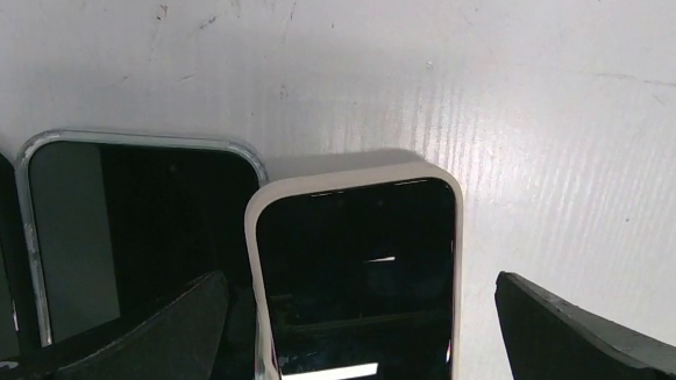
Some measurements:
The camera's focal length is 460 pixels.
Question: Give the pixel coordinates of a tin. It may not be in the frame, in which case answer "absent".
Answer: absent

Question: Quick one: lateral offset from the jaws to the phone near (355, 328) in metres? It may not be in the frame, in which case answer "absent".
Answer: 0.002 m left

